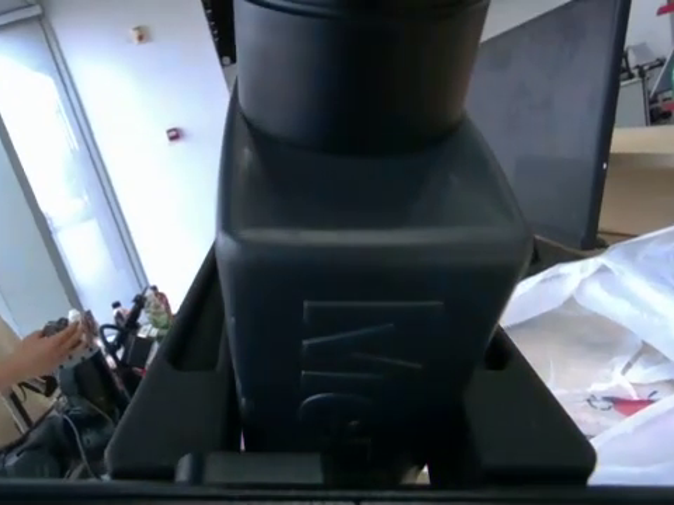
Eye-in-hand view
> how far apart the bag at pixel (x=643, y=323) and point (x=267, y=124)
54.8 centimeters
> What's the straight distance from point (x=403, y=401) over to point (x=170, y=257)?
374.8 centimeters
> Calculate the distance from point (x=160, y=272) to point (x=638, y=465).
361.6 centimeters
